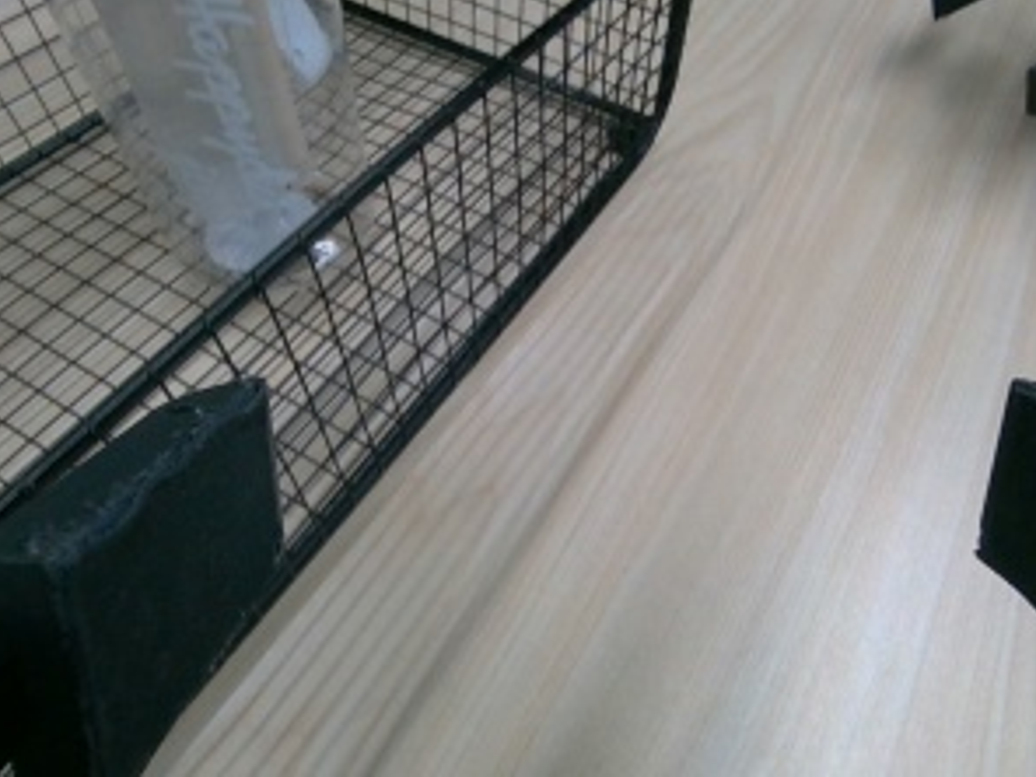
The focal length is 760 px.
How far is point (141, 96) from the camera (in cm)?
19.7
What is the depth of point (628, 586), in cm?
21.8
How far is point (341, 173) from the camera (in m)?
0.242
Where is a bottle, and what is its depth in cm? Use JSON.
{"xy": [201, 15], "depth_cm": 18.1}
